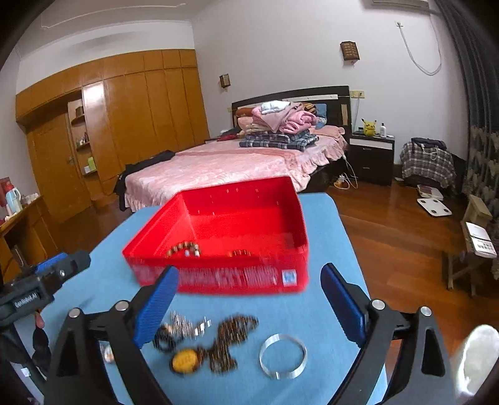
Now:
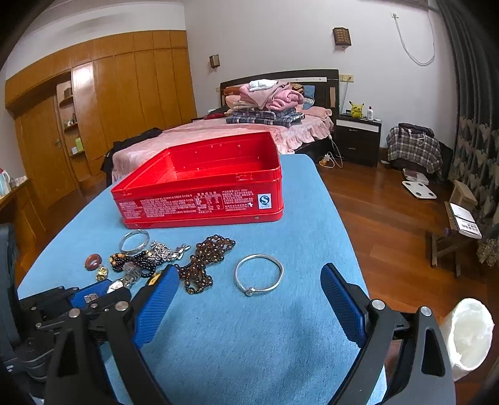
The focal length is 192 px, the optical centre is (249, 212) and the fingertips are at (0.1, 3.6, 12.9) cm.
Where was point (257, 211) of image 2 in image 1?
[281, 286]
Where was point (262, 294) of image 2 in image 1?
[285, 378]
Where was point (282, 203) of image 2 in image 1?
[306, 277]
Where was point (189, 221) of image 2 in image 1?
[209, 291]
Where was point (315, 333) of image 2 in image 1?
out of view
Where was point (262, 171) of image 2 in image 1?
[287, 254]
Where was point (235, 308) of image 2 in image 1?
[260, 390]
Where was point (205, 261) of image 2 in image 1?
[229, 342]
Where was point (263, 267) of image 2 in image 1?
[287, 349]
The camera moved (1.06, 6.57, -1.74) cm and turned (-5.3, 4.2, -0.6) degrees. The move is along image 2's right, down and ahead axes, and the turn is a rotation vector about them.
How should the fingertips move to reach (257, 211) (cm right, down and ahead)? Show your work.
Match in image 1: (281, 286)
Lens distortion: too large to triangulate
Depth by eye ≈ 23.0 cm
Right of the camera = (x - centre x) × depth / focal length = (257 - 249) × 23.0 / 192 = 1.0 cm
Down from the camera = (y - centre y) × depth / focal length = (211 - 212) × 23.0 / 192 = -0.1 cm
From the fingertips = (right, down, depth) - fingertips = (1.0, -0.1, 23.0) - (0.1, 3.6, 12.9) = (0.9, -3.7, 10.1) cm
Would closing now pinch that exact spot? no
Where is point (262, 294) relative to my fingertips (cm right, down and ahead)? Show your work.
Match in image 1: (285, 378)
Lens distortion: too large to triangulate
Depth by eye ≈ 15.4 cm
Right of the camera ≈ 1.1 cm
Down from the camera ≈ 7.1 cm
From the fingertips = (right, down, depth) - fingertips = (1.1, 7.1, 15.4) - (0.1, 3.6, 12.9) = (1.0, 3.5, 2.5) cm
Would closing now pinch that exact spot? no
